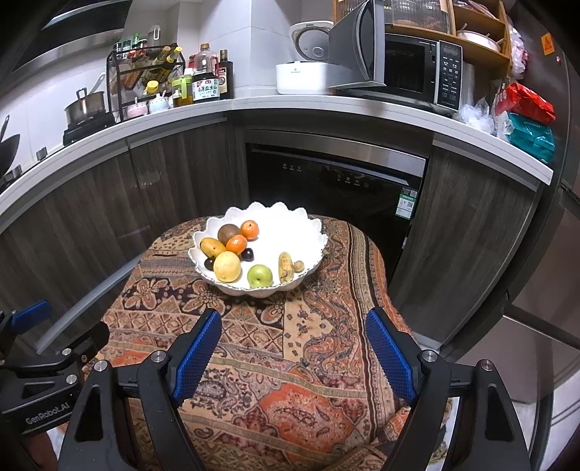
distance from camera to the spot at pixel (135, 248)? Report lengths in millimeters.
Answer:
551
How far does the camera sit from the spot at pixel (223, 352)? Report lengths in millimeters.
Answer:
317
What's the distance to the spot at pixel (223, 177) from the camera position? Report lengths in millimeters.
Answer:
766
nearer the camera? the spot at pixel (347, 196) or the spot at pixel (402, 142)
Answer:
spot at pixel (402, 142)
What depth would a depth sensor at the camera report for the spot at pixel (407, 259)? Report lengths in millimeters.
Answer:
613
